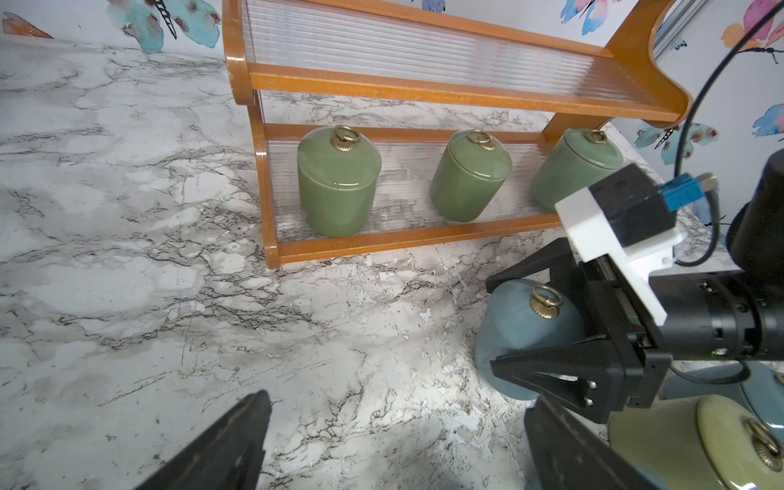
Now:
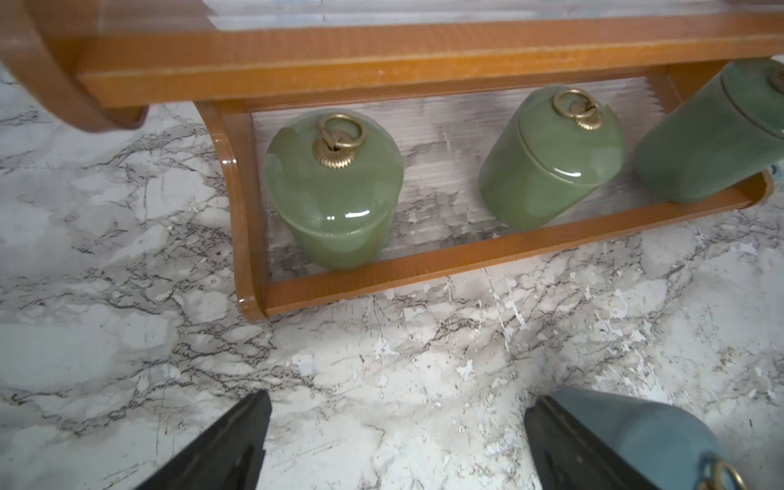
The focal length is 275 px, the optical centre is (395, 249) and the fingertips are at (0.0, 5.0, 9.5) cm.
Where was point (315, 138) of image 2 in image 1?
[330, 136]
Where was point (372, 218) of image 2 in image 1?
[360, 185]
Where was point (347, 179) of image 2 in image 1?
[346, 162]
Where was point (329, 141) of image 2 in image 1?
[340, 136]
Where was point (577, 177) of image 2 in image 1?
[489, 177]
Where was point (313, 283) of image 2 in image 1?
[315, 243]
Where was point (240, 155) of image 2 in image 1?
[267, 154]
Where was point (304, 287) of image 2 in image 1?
[309, 245]
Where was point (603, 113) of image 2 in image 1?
[495, 142]
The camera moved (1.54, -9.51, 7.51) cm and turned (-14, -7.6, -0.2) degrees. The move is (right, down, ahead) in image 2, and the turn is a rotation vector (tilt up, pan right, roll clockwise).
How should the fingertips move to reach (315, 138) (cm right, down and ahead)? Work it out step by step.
Same point in image 1: (330, 136)
Lens distortion: small, but non-square pixels can throw off triangulation
Depth ≈ 13.7 cm
Right of the camera ≈ -4.0 cm
Down from the camera ≈ -5.2 cm
Offset = (right, down, depth) − fingertips = (-4.0, -5.2, 13.7) − (0.0, 5.0, 9.5) = (-4.0, -10.2, 4.2) cm
If I closed now, would that point be between the fingertips? no
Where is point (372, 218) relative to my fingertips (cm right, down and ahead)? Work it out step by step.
Same point in image 1: (360, 185)
Lens distortion: small
With the camera's turn undone = (360, 185) rotated by (14, 7.6, 0.2) degrees = (396, 109)
Shift in y = 109 − 218 = -109 px
Pixels from centre = 109 − 249 = -140 px
Depth = (focal length × move down − pixels from centre × move ahead) ÷ shift = (275 × (-9.51) − (-140) × 7.51) ÷ (-109) = (-2615.25 − (-1051.4)) ÷ (-109) = -1563.85 ÷ (-109) = 14.3 cm
Right of the camera = (x − centre x) × depth ÷ focal length = (372 − 395) × 14.3 ÷ 275 = -1.2 cm
Down from the camera = (y − centre y) × depth ÷ focal length = (218 − 249) × 14.3 ÷ 275 = -1.6 cm
Offset = (right, down, depth) − fingertips = (-1.2, -1.6, 14.3) − (0.0, 5.0, 9.5) = (-1.2, -6.6, 4.8) cm
If I closed now, would that point be between the fingertips? no
